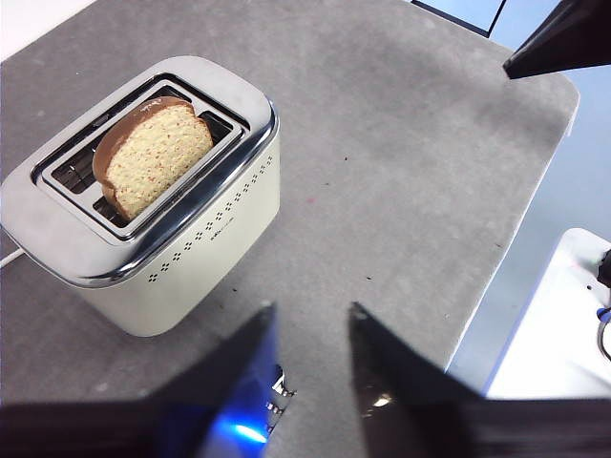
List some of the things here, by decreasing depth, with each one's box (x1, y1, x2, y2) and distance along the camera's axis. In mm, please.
- bread slice: [93, 96, 213, 220]; 365 mm
- cream toaster: [1, 56, 280, 336]; 362 mm

